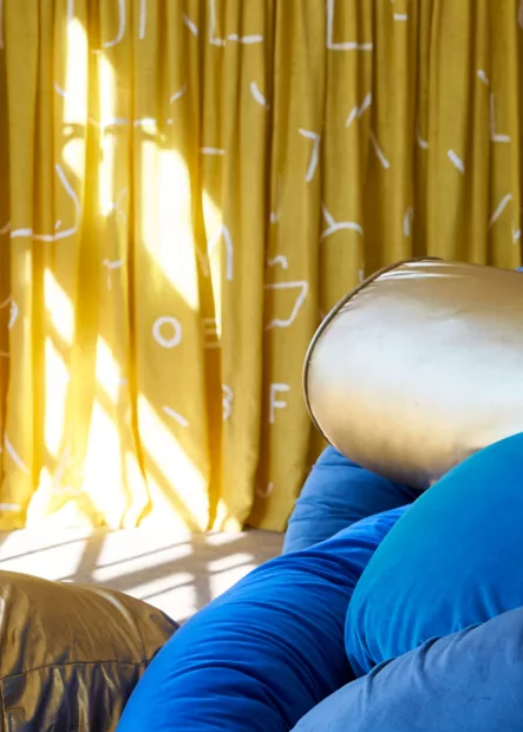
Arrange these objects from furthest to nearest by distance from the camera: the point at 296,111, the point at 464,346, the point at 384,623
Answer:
1. the point at 296,111
2. the point at 464,346
3. the point at 384,623

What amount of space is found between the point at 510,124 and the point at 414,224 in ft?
1.37

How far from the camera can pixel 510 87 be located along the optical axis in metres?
3.38

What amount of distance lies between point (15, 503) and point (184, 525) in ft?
1.76

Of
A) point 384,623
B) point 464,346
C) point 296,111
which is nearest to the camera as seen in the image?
point 384,623

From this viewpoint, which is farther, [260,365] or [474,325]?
[260,365]

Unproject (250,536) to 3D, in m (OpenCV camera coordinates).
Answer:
(-0.03, 0.53, 3.43)

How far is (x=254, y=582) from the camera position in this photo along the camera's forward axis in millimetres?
1016

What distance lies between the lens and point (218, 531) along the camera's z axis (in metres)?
3.47

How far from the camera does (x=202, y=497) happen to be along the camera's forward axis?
3459 mm

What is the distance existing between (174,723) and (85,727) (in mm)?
107

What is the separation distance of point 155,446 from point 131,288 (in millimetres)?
501

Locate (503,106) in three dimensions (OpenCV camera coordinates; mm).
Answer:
(743, -798, 3404)

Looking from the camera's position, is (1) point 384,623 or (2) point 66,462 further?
(2) point 66,462

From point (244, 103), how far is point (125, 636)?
2598mm

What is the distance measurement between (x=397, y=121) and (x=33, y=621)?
8.96 feet

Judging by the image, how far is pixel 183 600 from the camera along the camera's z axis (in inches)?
114

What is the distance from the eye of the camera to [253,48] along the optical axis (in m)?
3.30

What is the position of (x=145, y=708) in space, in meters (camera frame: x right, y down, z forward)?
(-0.08, 0.25, 0.81)

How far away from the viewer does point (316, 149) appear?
3359mm

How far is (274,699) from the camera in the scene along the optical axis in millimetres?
825

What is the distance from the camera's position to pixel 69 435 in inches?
135

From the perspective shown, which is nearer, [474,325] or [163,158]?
[474,325]
